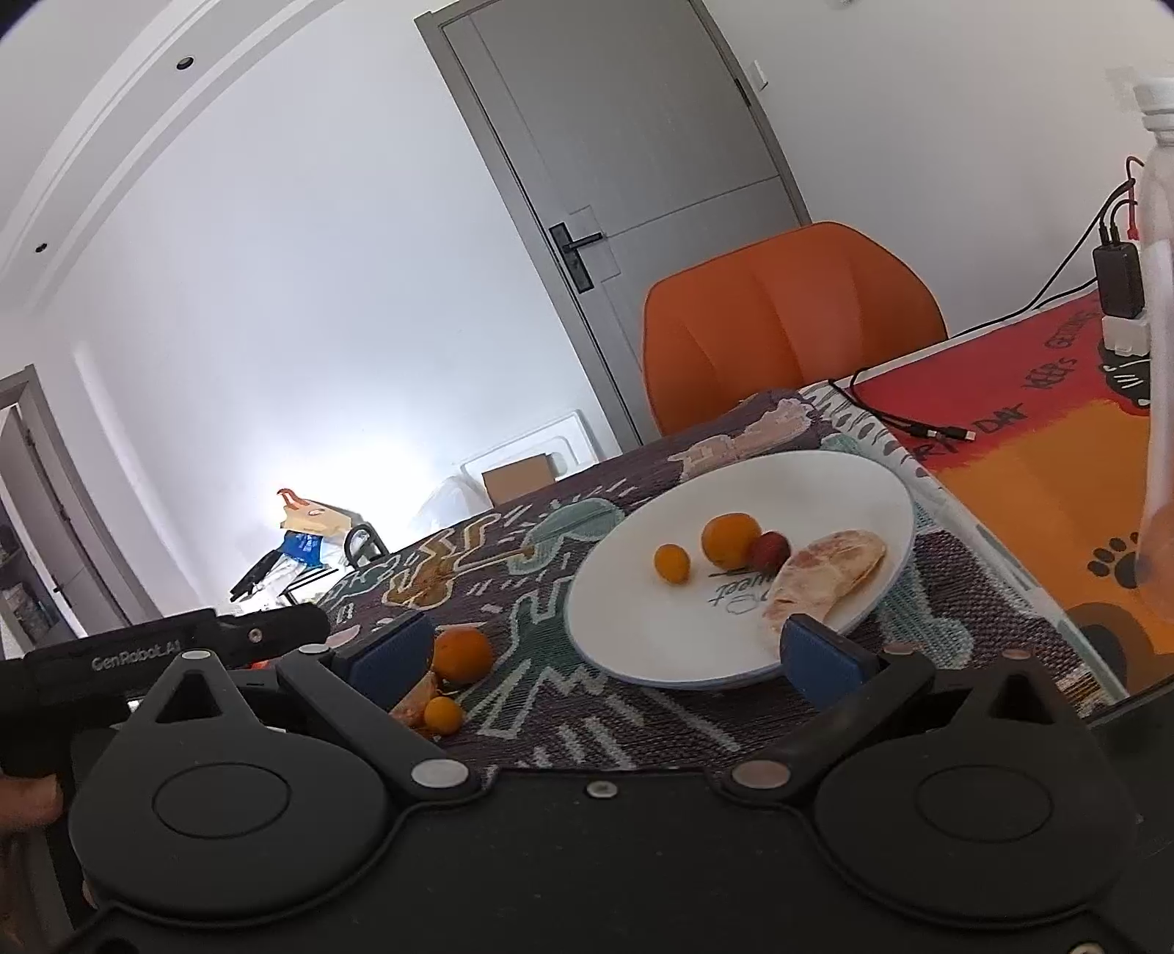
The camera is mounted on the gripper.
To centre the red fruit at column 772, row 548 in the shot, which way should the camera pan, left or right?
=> Right.
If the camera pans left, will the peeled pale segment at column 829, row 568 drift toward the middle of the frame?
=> No.
